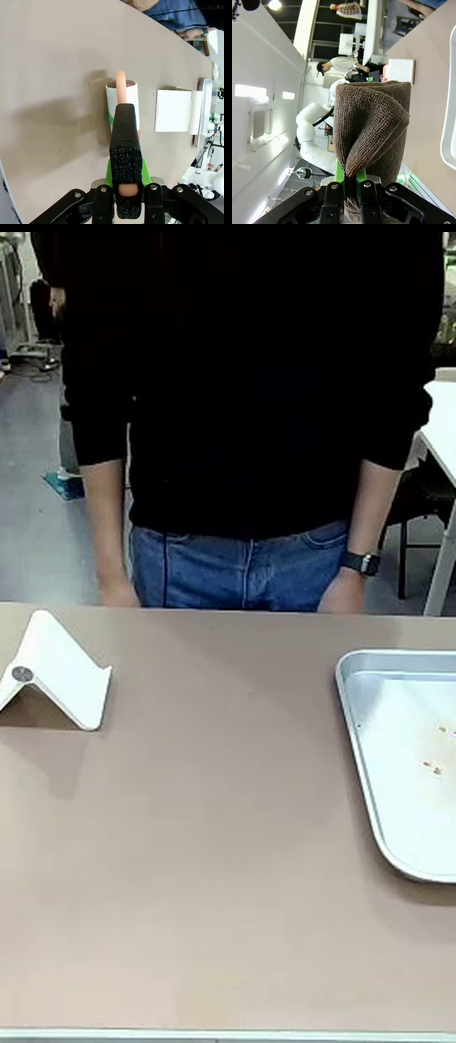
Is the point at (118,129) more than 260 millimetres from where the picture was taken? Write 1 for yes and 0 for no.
0
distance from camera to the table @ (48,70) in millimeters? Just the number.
179
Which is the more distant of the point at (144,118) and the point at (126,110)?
point at (144,118)
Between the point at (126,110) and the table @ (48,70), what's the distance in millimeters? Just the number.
100
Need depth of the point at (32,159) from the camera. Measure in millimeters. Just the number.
177
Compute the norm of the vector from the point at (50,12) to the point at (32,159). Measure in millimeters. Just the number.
172
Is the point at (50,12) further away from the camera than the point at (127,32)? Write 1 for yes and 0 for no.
0
